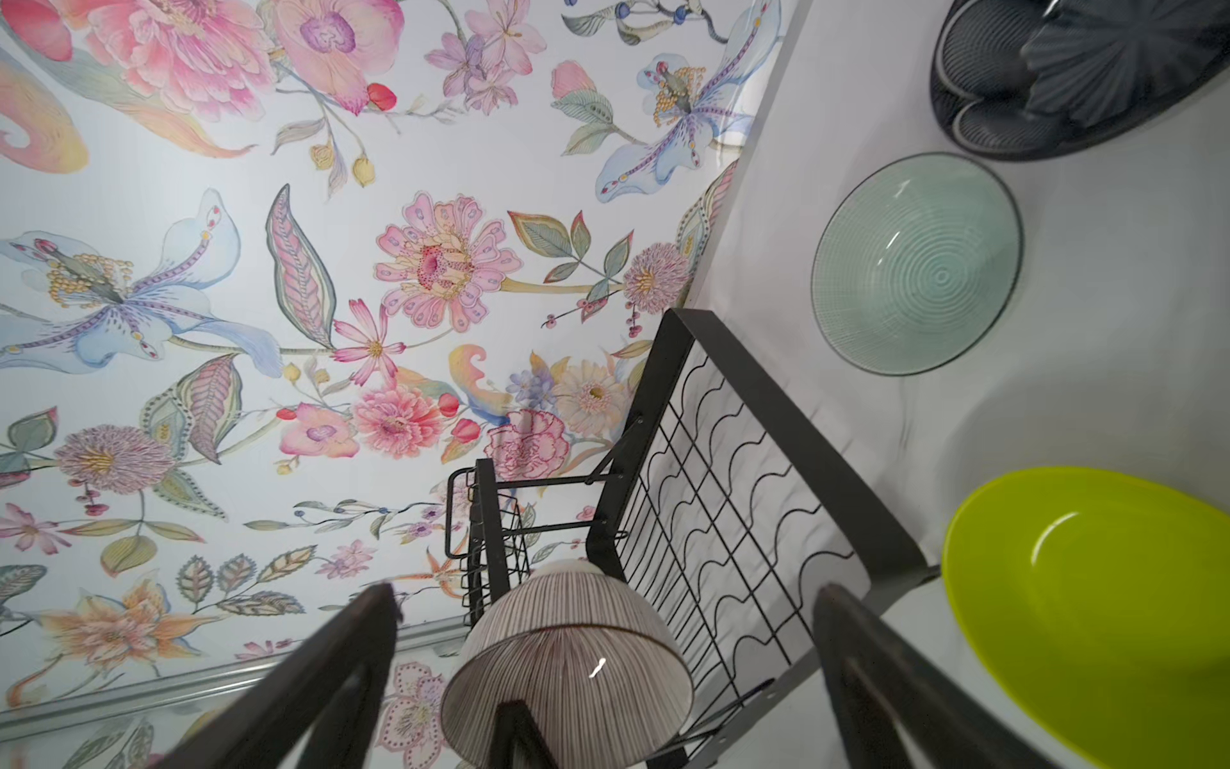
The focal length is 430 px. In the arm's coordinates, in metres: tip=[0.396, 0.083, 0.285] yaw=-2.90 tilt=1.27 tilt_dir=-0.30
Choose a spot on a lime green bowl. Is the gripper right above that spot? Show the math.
Lime green bowl: pixel (1086, 559)
Spot straight below the gripper: (1174, 497)
Error right in the picture ≈ -0.023 m
Error up in the picture ≈ -0.031 m
Picture right, in the arm's axes = (cos(yaw), sin(yaw)) = (cos(-2.90), sin(-2.90)) = (-0.971, -0.239)
Picture up, in the arm's axes = (-sin(yaw), cos(yaw)) = (0.239, -0.971)
Move = error right × picture right + error up × picture up = -0.023 × (-0.971, -0.239) + (-0.031) × (0.239, -0.971) = (0.015, 0.036) m
New position = tip + move = (0.396, 0.083) + (0.015, 0.036) = (0.411, 0.119) m
Length of the move = √(0.015² + 0.036²) = 0.039 m
Lined up (within 0.02 m)? 0.039 ≥ 0.02, so no
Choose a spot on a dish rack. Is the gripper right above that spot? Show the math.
Dish rack: pixel (740, 516)
Spot straight below the gripper: (1174, 497)
Error right in the picture ≈ -0.253 m
Error up in the picture ≈ -0.069 m
Picture right, in the arm's axes = (cos(yaw), sin(yaw)) = (cos(-2.90), sin(-2.90)) = (-0.971, -0.239)
Picture up, in the arm's axes = (-sin(yaw), cos(yaw)) = (0.239, -0.971)
Move = error right × picture right + error up × picture up = -0.253 × (-0.971, -0.239) + (-0.069) × (0.239, -0.971) = (0.229, 0.127) m
New position = tip + move = (0.396, 0.083) + (0.229, 0.127) = (0.625, 0.210) m
Length of the move = √(0.229² + 0.127²) = 0.262 m
Lined up (within 0.02 m)? 0.262 ≥ 0.02, so no
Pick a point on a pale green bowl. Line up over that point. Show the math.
Pale green bowl: pixel (916, 268)
Spot straight below the gripper: (1174, 497)
Error right in the picture ≈ -0.090 m
Error up in the picture ≈ 0.116 m
Picture right, in the arm's axes = (cos(yaw), sin(yaw)) = (cos(-2.90), sin(-2.90)) = (-0.971, -0.239)
Picture up, in the arm's axes = (-sin(yaw), cos(yaw)) = (0.239, -0.971)
Move = error right × picture right + error up × picture up = -0.090 × (-0.971, -0.239) + 0.116 × (0.239, -0.971) = (0.115, -0.091) m
New position = tip + move = (0.396, 0.083) + (0.115, -0.091) = (0.511, -0.008) m
Length of the move = √(0.115² + (-0.091)²) = 0.147 m
Lined up to begin with (within 0.02 m)? 0.147 ≥ 0.02, so no
